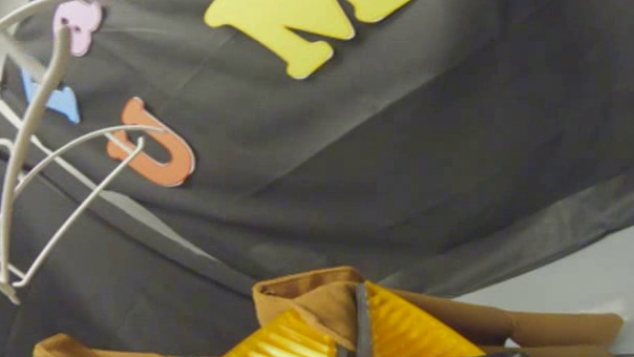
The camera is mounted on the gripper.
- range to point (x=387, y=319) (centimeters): 11.0
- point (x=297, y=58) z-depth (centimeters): 89.5
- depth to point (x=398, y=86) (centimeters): 89.5
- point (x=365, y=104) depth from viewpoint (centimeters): 96.2
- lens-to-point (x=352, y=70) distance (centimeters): 89.3
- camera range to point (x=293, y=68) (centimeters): 92.3
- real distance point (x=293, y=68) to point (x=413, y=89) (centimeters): 33.5
